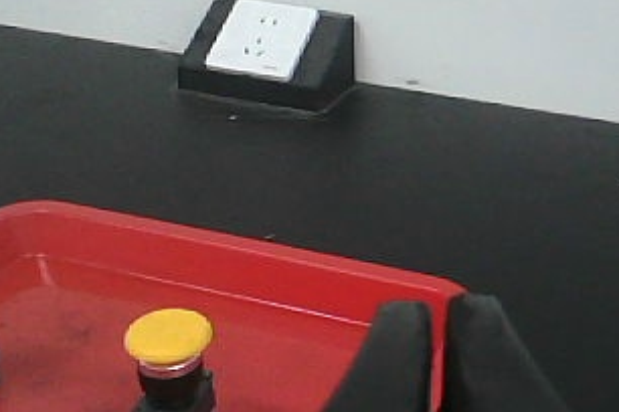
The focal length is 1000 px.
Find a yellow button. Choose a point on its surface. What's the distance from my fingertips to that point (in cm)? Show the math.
Where the fingertips would meet: pixel (435, 372), depth ≈ 12.0 cm
Yellow button: pixel (174, 336), depth ≈ 45.8 cm
Forward = object depth − fingertip depth = 45.8 − 12.0 = 33.8 cm
Right of the fingertips ≈ -11.8 cm
Down from the fingertips ≈ 6.8 cm
Total distance = √(forward² + right² + down²) = √(33.8² + (-11.8)² + 6.8²) = 36.4 cm
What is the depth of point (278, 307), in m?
0.615
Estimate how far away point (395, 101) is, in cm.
93.9
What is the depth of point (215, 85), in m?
0.924
